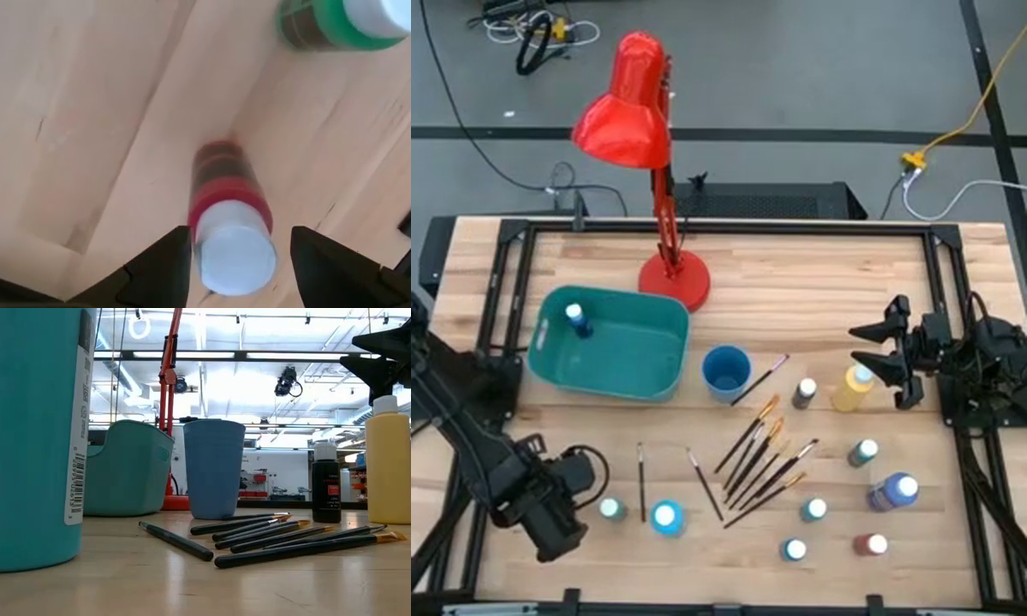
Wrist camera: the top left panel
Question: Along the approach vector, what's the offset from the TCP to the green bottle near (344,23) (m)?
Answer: That'd be 0.015 meters.

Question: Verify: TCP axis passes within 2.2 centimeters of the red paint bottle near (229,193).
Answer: yes

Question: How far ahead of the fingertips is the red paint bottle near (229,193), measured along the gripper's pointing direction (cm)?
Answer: About 2.0 centimeters, forward only.

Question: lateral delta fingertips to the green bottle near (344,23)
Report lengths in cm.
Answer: Best guess: 3.0 centimeters right.

